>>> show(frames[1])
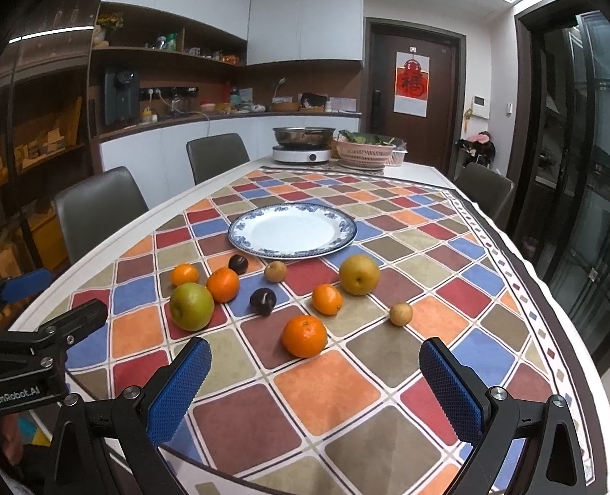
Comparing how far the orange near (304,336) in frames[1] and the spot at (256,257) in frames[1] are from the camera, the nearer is the orange near (304,336) in frames[1].
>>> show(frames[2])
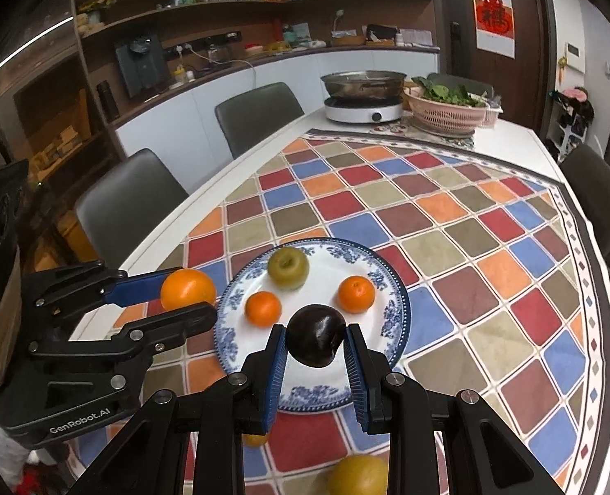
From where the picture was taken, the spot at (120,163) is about 67.2 cm away.
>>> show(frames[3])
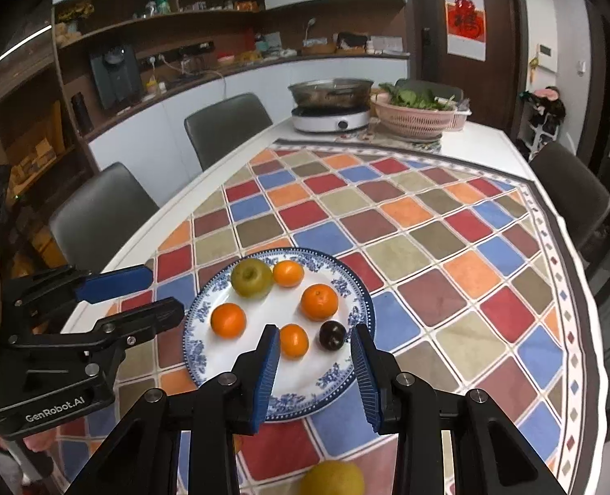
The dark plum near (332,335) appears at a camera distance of 22.5 cm.
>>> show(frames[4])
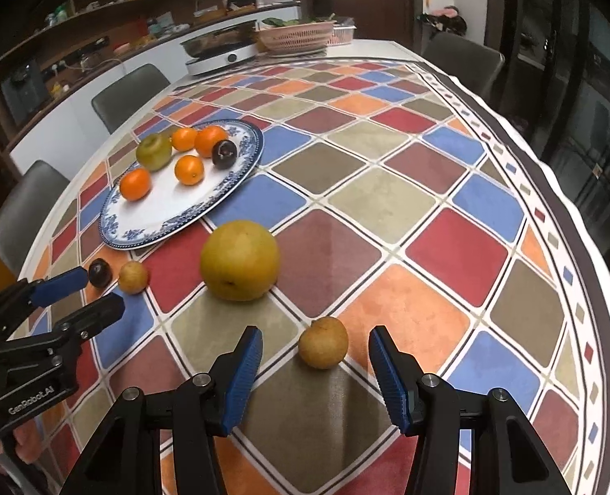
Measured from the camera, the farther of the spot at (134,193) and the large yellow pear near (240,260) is the spot at (134,193).
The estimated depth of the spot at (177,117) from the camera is 39.8 cm.
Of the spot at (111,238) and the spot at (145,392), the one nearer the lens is the spot at (145,392).
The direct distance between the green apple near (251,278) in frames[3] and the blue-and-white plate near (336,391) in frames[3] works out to 14.8 cm.
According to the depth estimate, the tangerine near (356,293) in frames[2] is 24.5 cm from the camera.
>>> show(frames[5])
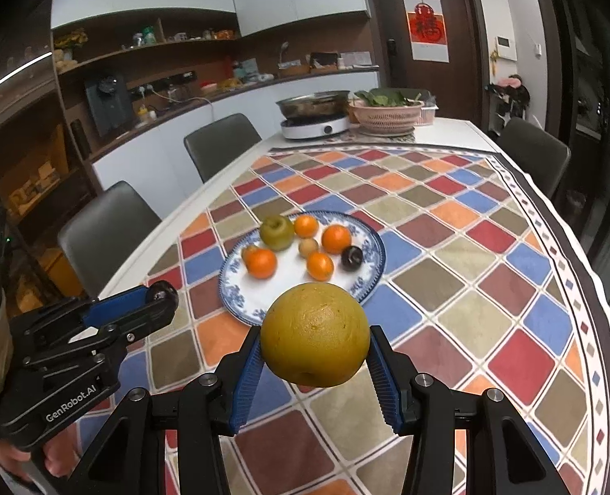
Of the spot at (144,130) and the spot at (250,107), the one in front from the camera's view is the spot at (144,130).
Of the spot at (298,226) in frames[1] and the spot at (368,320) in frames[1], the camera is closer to the spot at (368,320) in frames[1].
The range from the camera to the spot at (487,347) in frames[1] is 20.6 cm.
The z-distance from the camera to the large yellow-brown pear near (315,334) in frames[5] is 9.4 cm.
